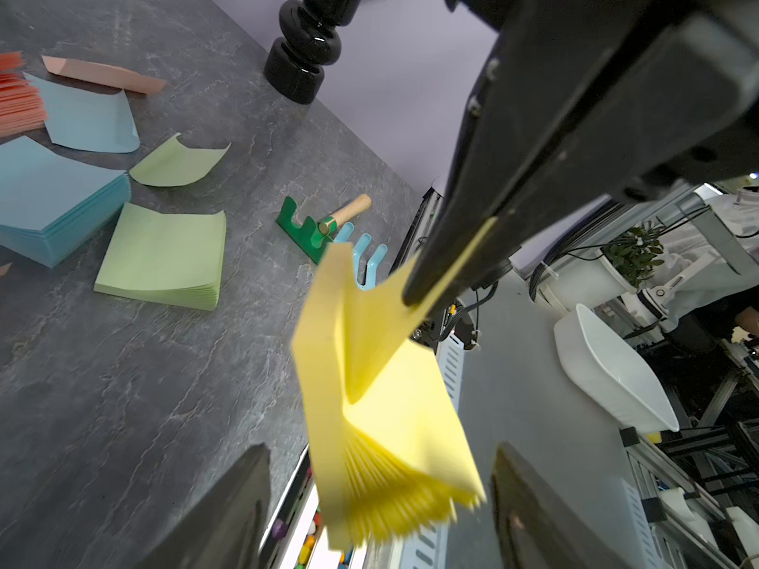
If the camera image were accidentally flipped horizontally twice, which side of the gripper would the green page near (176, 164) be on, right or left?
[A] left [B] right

[A]

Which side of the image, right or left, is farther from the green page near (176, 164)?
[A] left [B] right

[B]

